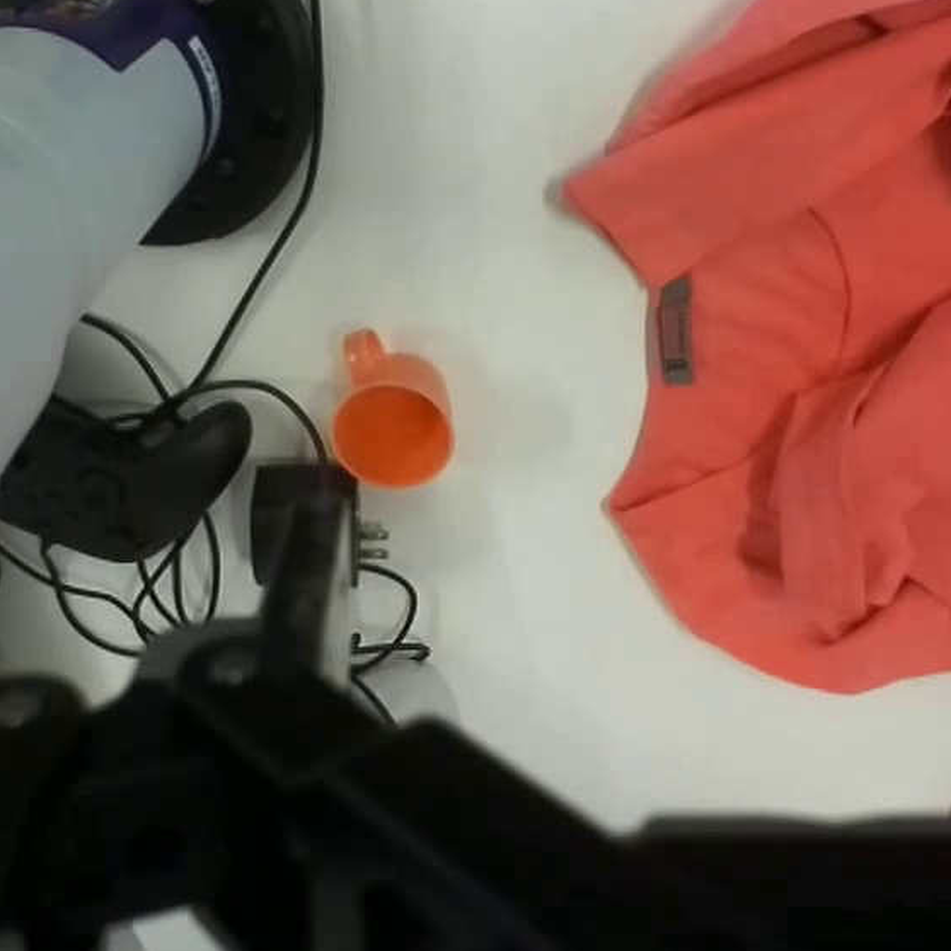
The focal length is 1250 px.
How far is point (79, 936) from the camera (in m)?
0.109
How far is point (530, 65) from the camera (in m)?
0.536
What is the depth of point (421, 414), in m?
0.602
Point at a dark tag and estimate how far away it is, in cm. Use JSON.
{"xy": [672, 321], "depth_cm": 57.8}
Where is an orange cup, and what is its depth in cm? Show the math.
Pixel: (391, 420)
Endpoints: (386, 485), (403, 355)
Size in the image = √((403 - 386)² + (485 - 355)²) = 131 px
True size ≈ 6.4 cm
Depth = focal length × true size / size in the image = 1250 × 6.4 / 131 = 61.1 cm
